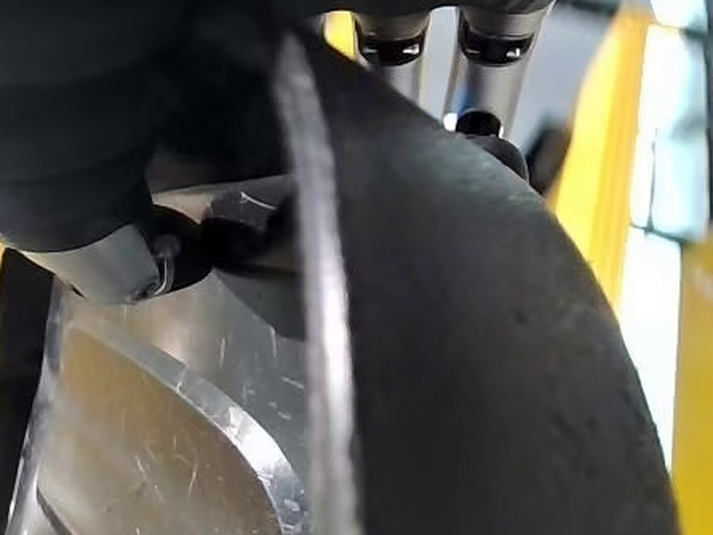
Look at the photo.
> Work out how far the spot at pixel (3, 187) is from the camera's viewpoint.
Approximately 6.5 centimeters.
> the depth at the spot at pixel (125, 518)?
Approximately 14.5 centimeters.
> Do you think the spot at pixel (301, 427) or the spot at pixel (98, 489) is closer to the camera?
The spot at pixel (301, 427).
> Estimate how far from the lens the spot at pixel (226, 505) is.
Approximately 13.0 centimeters.
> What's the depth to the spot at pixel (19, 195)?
Approximately 6.8 centimeters.
